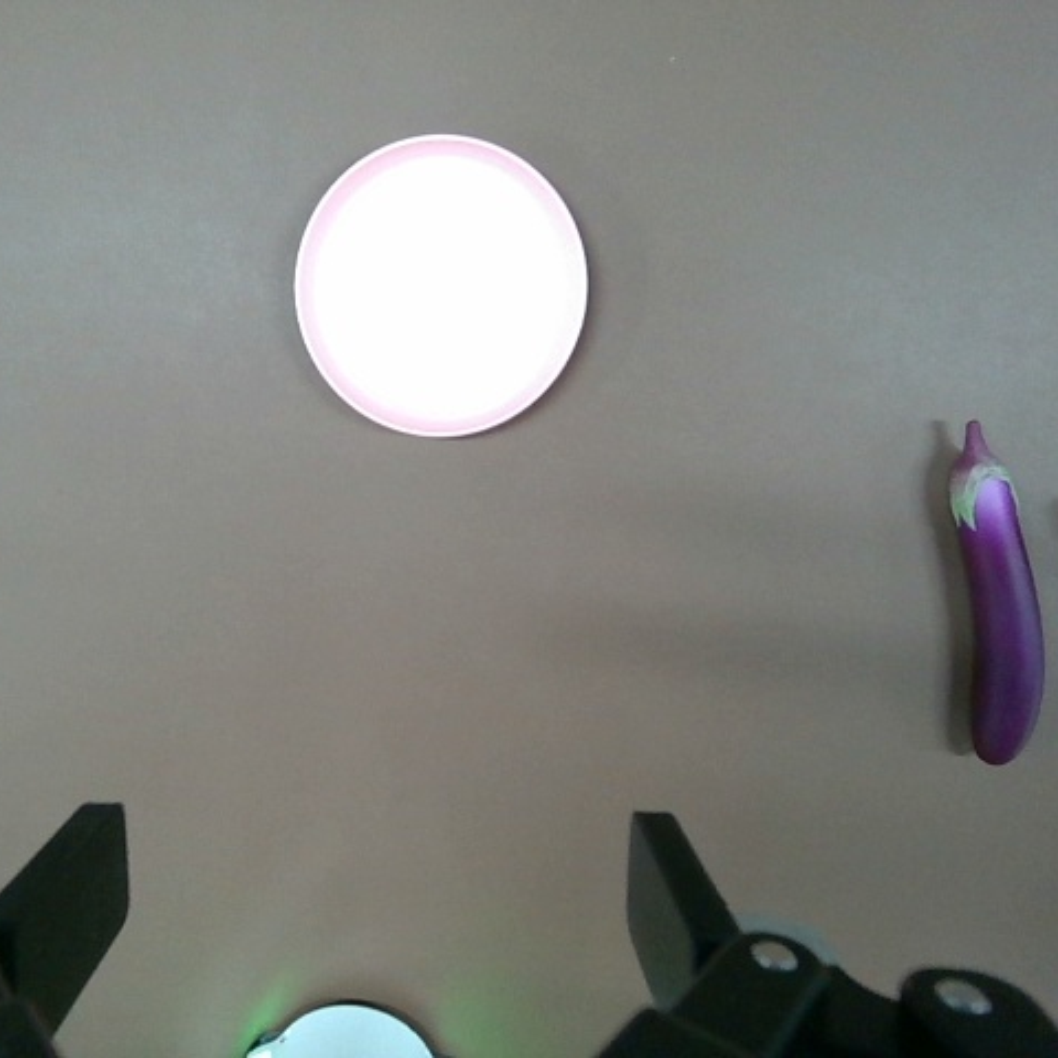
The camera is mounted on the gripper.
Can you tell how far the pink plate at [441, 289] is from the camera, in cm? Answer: about 59 centimetres
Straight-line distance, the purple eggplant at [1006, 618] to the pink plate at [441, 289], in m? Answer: about 0.45 metres
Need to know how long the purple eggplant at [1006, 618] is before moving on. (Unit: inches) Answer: about 9 inches
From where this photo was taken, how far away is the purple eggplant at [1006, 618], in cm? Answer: about 58 centimetres
